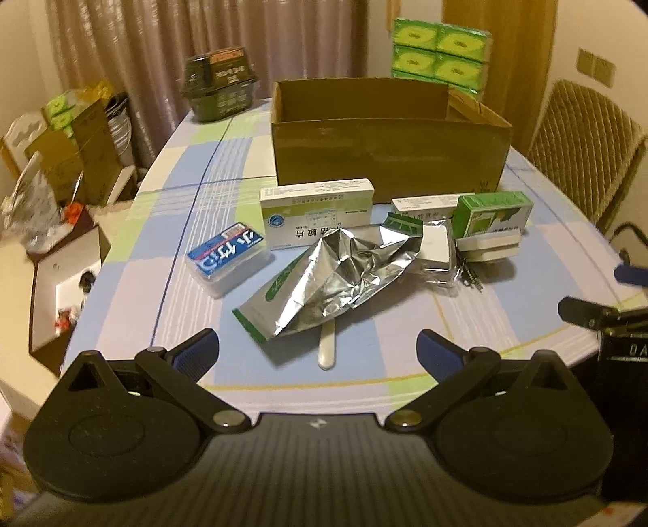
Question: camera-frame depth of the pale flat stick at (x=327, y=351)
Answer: Roughly 25.2 centimeters from the viewpoint.

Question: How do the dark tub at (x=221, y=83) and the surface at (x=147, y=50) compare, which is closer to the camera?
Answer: Pretty sure it's the dark tub at (x=221, y=83).

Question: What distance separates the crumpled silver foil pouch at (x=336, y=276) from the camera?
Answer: The depth is 26.1 centimeters.

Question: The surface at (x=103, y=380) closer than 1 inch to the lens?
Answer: no

